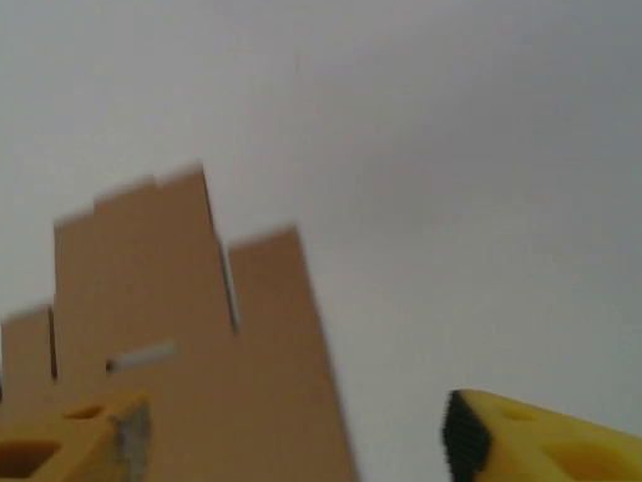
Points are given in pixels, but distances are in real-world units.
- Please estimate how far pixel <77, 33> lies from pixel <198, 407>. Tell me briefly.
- approx 9.7 inches
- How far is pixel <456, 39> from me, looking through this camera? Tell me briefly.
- Estimated at 8.6 inches.
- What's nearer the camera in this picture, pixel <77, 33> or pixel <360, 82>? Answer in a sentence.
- Pixel <360, 82> sits closer.
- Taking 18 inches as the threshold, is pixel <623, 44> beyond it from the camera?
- nope
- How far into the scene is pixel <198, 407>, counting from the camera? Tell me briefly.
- 8.7 inches or so.
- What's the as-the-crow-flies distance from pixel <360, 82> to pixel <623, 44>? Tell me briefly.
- approx 4.2 inches
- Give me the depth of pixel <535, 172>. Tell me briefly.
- Looks like 7.8 inches.
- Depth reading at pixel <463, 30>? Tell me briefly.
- Estimated at 8.6 inches.
